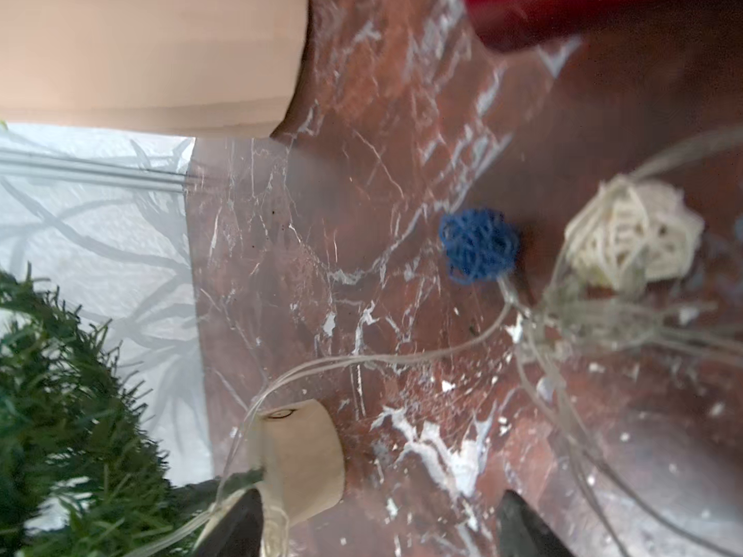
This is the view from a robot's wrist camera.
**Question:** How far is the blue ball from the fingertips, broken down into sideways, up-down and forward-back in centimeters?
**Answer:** right by 3.5 cm; up by 5.2 cm; forward by 5.9 cm

